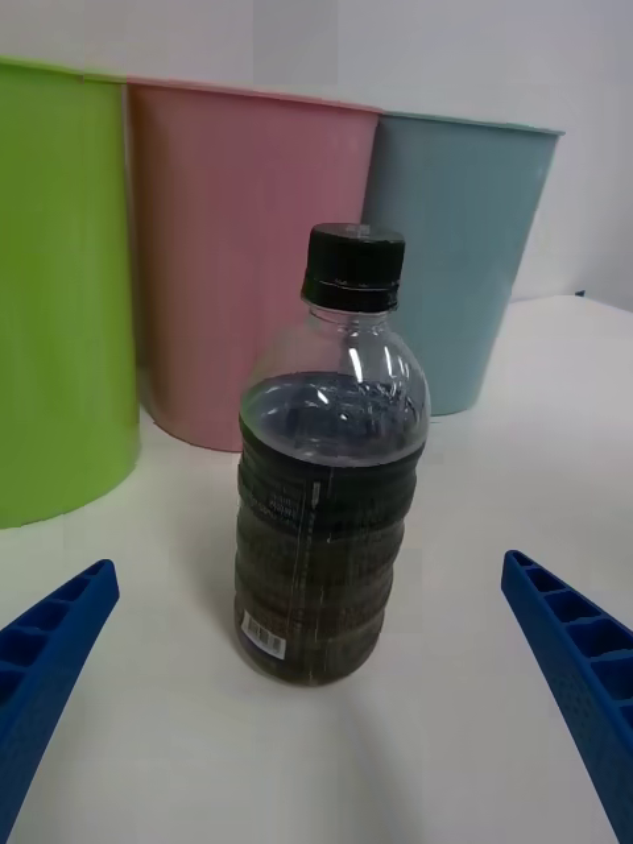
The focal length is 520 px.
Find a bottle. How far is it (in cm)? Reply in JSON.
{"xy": [334, 501], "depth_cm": 17.0}
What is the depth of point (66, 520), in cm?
30.1
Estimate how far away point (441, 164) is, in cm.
34.6
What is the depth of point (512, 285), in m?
0.422
